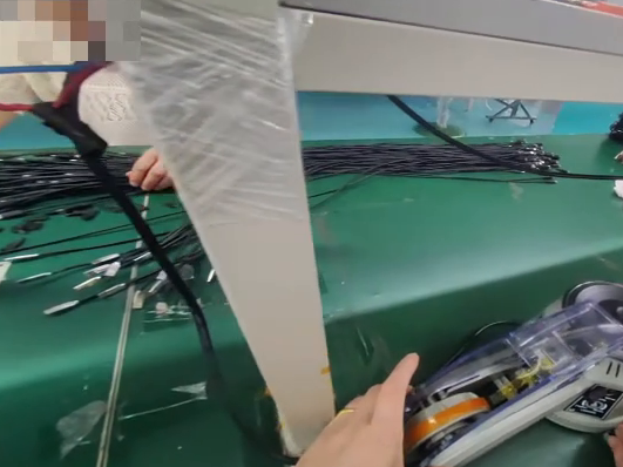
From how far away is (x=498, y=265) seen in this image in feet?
1.741

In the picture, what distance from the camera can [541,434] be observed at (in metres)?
0.315

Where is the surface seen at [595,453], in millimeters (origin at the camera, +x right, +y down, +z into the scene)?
(264, 296, 306)

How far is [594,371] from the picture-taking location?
0.266 m

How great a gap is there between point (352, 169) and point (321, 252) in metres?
0.321

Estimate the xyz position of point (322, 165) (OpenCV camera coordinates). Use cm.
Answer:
(2.2, -19.3, 84.7)

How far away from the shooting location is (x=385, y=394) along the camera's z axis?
26.7cm

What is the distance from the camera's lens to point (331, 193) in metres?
0.753

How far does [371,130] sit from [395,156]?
0.626ft

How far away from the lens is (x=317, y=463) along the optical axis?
25.1cm

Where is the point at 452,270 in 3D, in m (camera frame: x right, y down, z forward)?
(0.199, 0.077, 0.538)

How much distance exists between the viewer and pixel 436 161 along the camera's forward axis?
0.842 metres

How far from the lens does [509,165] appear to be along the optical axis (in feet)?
2.703

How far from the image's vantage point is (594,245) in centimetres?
54.4
